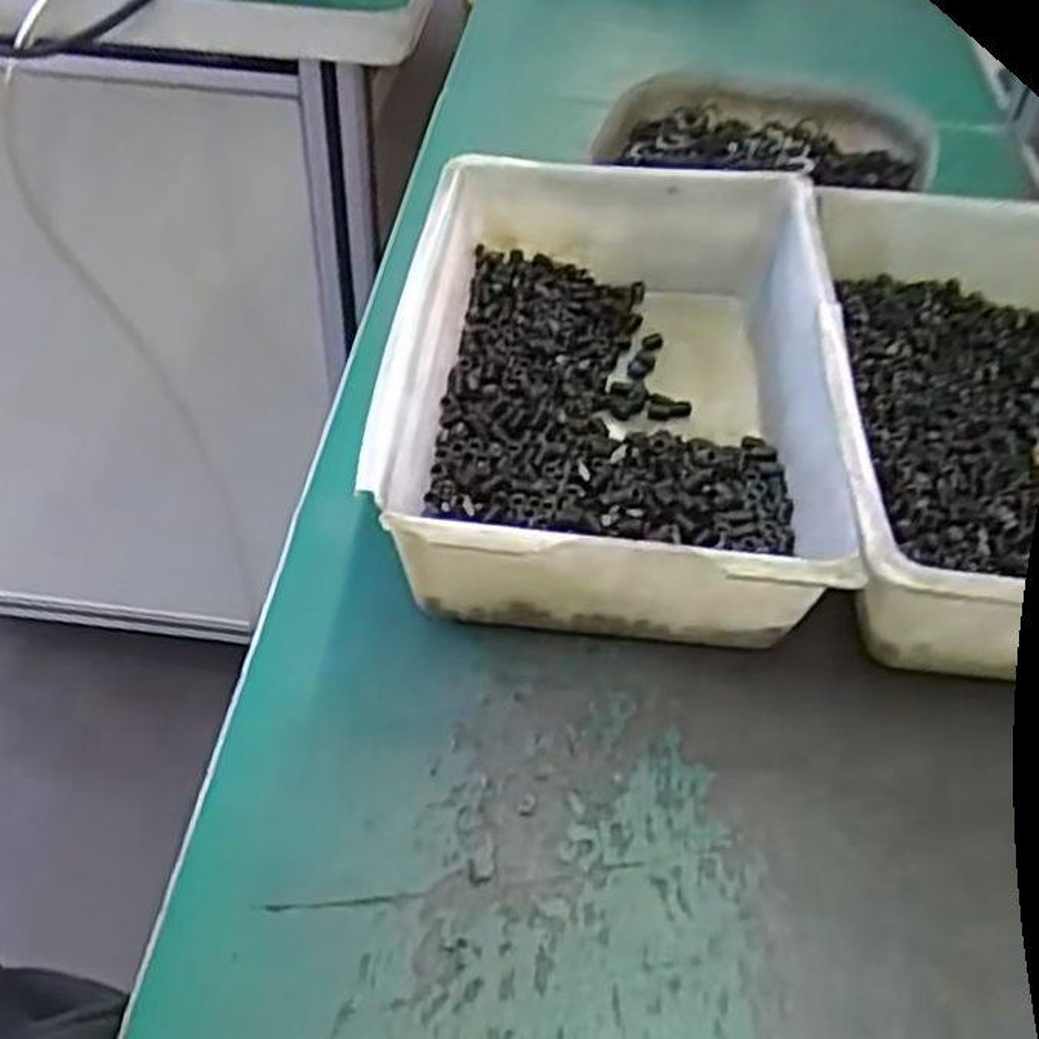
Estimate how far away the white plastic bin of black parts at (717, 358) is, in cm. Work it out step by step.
Endpoints: (354, 483), (850, 486)
Actual size: about 16.3 cm
Apparent size = sqrt((850 - 354)^2 + (486 - 483)^2) = 496 px
Focal length: about 1050 px
Distance from the camera = focal length * actual size / apparent size = 1050 * 16.3 / 496 = 34.5 cm
